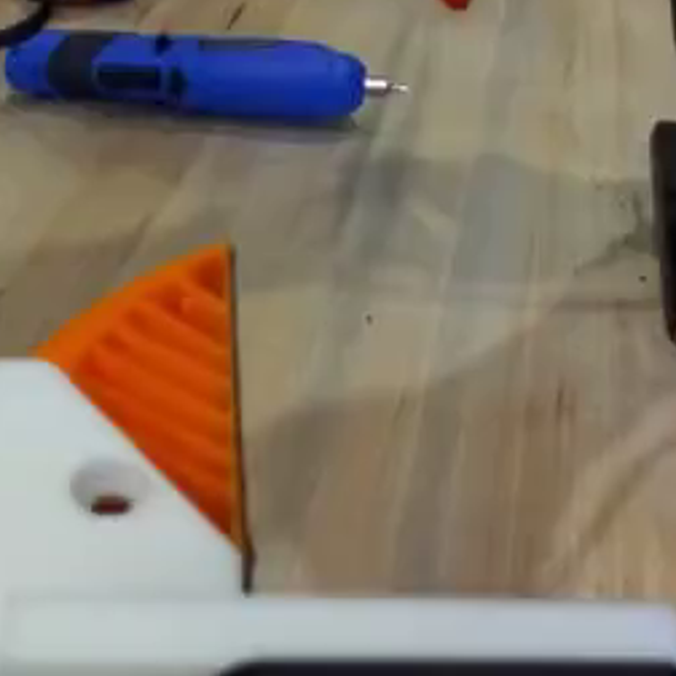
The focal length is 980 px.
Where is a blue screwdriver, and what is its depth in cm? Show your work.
Location: (197, 73)
Edges: (6, 63), (399, 87)
Span in the image = √((399 − 6)² + (87 − 63)²) = 394 px
Physical span ≈ 23.6 cm
Distance from the camera = focal length × physical span / span in the image = 980 × 23.6 / 394 = 58.7 cm
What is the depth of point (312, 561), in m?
0.330
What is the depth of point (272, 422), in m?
0.380
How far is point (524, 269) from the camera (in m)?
0.468
